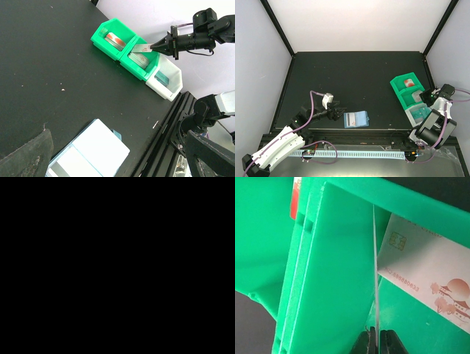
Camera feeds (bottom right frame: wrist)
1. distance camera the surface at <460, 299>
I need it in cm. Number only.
12.3
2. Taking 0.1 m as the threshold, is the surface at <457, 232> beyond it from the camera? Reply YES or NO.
NO
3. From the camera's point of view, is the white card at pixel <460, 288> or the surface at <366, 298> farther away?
surface at <366, 298>
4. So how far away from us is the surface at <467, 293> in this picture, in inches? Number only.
4.7
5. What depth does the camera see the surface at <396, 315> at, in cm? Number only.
18.6
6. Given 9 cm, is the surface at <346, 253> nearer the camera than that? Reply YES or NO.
NO
